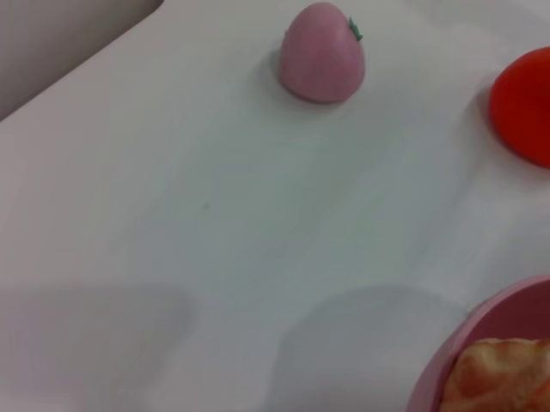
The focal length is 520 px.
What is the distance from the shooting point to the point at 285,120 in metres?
0.361

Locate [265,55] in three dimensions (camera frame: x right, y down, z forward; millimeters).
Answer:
(-3, -114, 390)

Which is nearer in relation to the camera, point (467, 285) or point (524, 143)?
point (467, 285)

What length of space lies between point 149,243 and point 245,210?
0.199 feet

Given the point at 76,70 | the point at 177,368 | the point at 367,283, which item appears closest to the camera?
the point at 177,368

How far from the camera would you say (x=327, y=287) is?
303 millimetres

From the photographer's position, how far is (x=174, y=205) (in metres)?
0.316

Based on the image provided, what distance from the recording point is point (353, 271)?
1.018ft

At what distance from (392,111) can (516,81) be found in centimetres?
8.6

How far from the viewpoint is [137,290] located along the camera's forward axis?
0.287 metres

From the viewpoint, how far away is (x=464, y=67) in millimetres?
413

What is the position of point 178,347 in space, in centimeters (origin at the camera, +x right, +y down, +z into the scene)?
(-4.7, 7.3, 27.5)

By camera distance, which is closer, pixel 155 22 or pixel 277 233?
pixel 277 233

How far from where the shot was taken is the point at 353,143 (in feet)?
1.179

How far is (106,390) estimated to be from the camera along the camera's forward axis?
260 mm

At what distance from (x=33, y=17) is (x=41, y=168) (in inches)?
3.95

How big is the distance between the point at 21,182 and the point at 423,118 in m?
0.270

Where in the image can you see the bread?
(504, 378)
